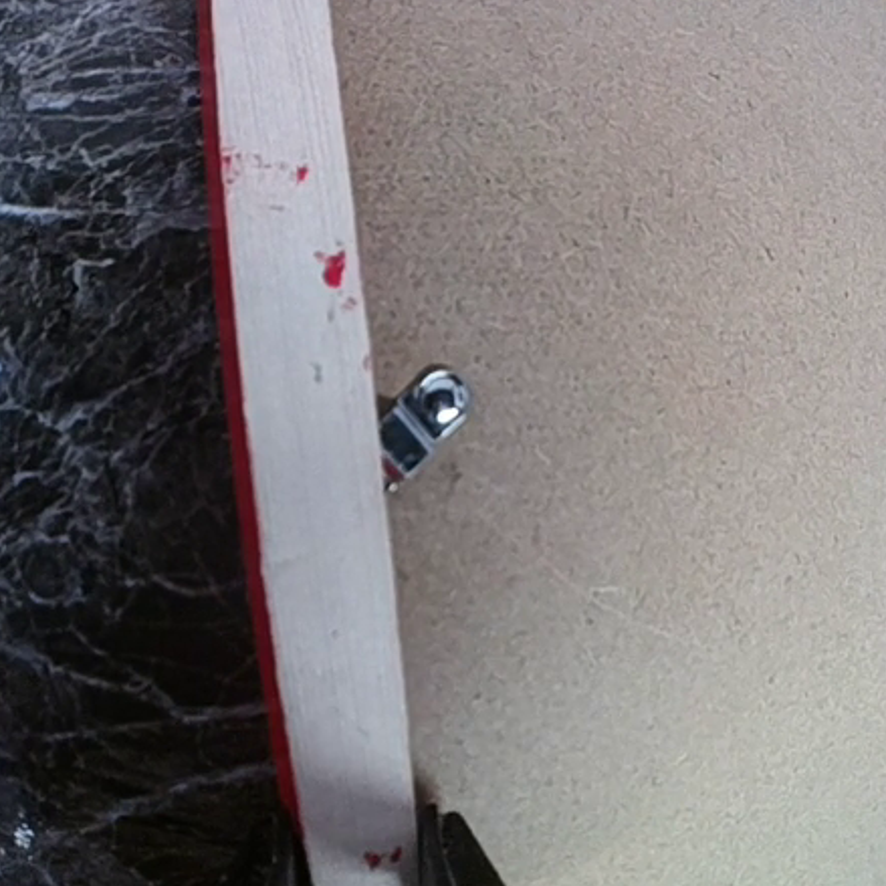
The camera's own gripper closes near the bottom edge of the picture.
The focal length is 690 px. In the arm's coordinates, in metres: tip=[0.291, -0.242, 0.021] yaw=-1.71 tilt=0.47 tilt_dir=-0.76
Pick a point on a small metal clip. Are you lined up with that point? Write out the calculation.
Small metal clip: at (430, 408)
Going straight down, the gripper lands at: (360, 843)
Error right in the picture ~ 0.012 m
Error up in the picture ~ 0.063 m
Picture right, in the arm's axes = (cos(yaw), sin(yaw)) = (cos(-1.71), sin(-1.71)) = (-0.139, -0.990)
Picture up, in the arm's axes = (-sin(yaw), cos(yaw)) = (0.990, -0.139)
Move = error right * picture right + error up * picture up = 0.012 * (-0.139, -0.990) + 0.063 * (0.990, -0.139) = (0.061, -0.021) m
Goal = tip + move = (0.291, -0.242) + (0.061, -0.021) = (0.352, -0.263) m
Distance to move = sqrt(0.061**2 + (-0.021)**2) = 0.065 m
Lined up (within 0.02 m)? 0.065 >= 0.02, so no
